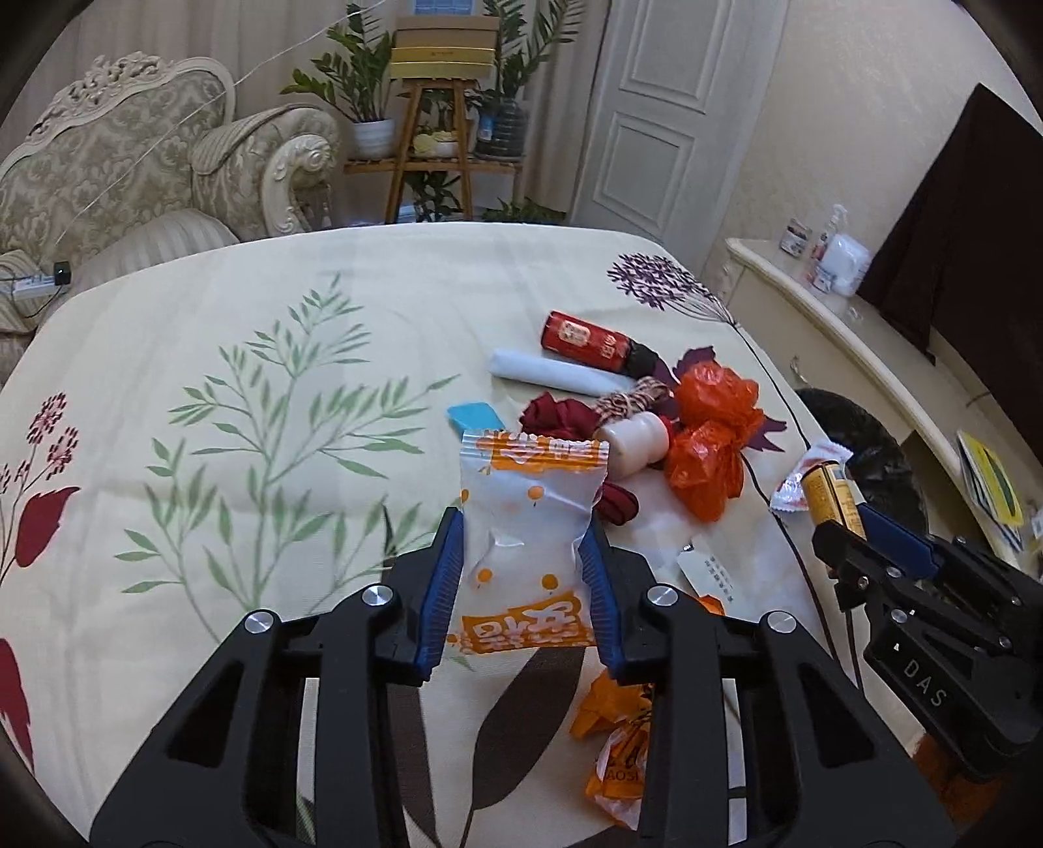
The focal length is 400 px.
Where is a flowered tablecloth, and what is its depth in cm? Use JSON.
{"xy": [261, 365], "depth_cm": 20.5}
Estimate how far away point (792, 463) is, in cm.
20.7
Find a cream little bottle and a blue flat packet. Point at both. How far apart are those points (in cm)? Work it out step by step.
Cream little bottle: pixel (636, 442), depth ≈ 17.9 cm
Blue flat packet: pixel (473, 417), depth ≈ 19.9 cm
Offset in the image plane ≈ 7.7 cm
Depth offset = 19.9 − 17.9 = 2.0 cm
Total distance = √(offset in the image plane² + depth offset²) = √(7.7² + 2.0²) = 8.0 cm
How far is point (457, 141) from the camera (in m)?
1.001
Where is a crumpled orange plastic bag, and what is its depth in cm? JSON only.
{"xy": [711, 450], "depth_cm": 16.5}
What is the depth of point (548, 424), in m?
0.172
